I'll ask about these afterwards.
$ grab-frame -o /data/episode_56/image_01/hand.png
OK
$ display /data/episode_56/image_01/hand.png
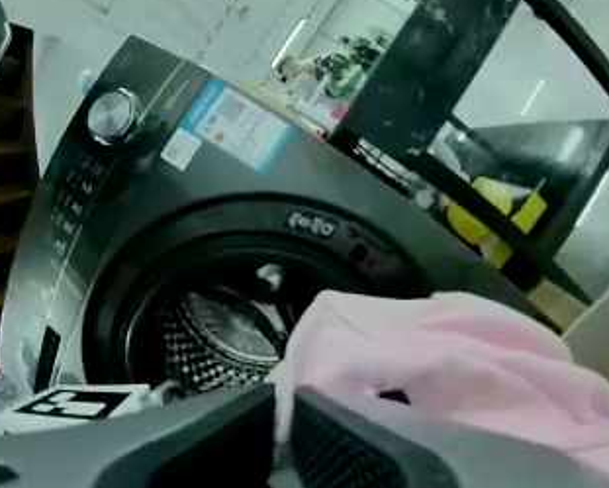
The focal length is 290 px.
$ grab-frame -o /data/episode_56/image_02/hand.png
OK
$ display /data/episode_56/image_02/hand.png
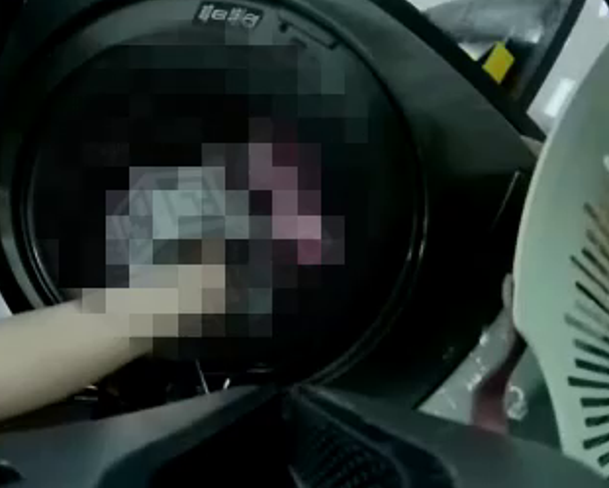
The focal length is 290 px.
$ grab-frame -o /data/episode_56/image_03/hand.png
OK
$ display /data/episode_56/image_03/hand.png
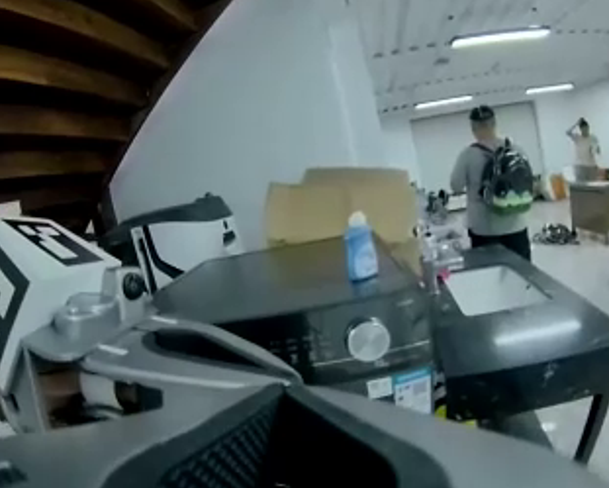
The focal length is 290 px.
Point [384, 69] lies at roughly 366.6 cm from the camera.
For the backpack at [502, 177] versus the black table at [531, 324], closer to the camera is the black table.
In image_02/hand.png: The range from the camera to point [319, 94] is 25.9 cm.
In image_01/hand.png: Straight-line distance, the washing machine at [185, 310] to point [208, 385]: 21.7 cm.
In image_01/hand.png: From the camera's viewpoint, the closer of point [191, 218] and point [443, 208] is point [191, 218].
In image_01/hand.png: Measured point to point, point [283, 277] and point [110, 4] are 255.2 cm apart.
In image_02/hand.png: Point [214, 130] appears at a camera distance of 25.6 cm.
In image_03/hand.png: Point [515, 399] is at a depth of 58.1 cm.
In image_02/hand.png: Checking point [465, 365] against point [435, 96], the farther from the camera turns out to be point [465, 365].
